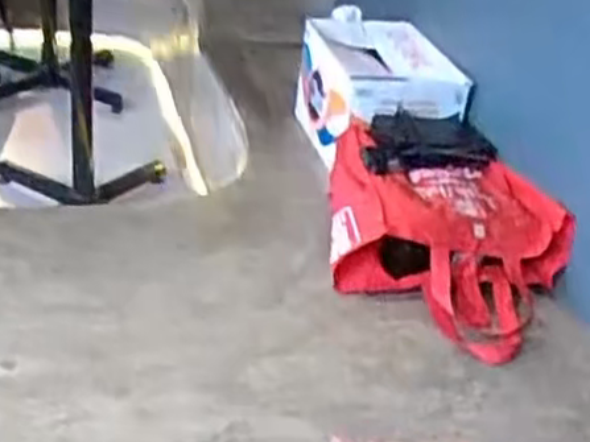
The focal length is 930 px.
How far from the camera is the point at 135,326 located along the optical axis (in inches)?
55.25

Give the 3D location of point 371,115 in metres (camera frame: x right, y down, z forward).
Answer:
(0.150, -0.206, 1.831)

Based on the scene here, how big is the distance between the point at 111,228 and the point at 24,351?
0.319 m

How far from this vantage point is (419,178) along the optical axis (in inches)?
68.76

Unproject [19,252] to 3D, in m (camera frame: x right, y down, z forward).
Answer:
(-0.467, 0.054, 1.577)

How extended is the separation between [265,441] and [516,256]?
1.958 feet

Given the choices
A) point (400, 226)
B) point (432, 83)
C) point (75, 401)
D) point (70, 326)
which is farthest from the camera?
point (432, 83)

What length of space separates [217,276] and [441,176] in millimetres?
514

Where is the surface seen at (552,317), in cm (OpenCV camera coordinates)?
(42.1, 15.8, 151.5)

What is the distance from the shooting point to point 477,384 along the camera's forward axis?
1394 mm

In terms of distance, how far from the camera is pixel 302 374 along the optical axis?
1.346m

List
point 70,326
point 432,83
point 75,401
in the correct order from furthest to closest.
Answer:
1. point 432,83
2. point 70,326
3. point 75,401

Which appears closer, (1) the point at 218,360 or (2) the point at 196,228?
(1) the point at 218,360

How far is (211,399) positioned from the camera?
130.9 cm

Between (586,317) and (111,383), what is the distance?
0.817 m

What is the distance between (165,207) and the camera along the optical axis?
1673mm

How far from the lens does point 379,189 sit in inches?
65.77

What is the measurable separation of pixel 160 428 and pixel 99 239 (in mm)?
451

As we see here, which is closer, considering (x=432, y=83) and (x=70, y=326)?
(x=70, y=326)

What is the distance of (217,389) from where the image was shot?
132.5 cm

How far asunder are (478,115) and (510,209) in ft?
1.125

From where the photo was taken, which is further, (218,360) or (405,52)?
(405,52)

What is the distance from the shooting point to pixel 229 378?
1344mm
